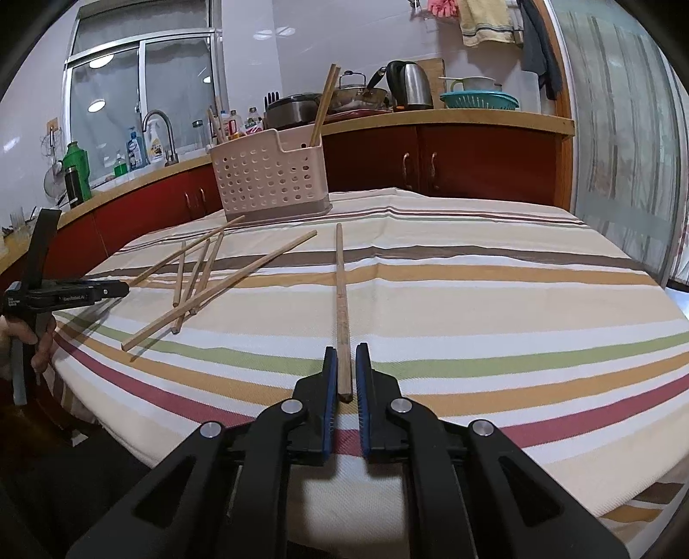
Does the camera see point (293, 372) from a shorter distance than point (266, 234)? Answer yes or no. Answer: Yes.
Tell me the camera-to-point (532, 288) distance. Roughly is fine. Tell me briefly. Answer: I'd say 6 inches.
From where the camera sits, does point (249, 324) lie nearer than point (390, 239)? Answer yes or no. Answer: Yes.
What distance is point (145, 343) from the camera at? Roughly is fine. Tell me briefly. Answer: Around 6 inches.
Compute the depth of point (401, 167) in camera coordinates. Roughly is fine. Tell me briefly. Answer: Maybe 27 inches.
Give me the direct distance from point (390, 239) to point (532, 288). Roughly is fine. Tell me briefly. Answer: About 6 inches.
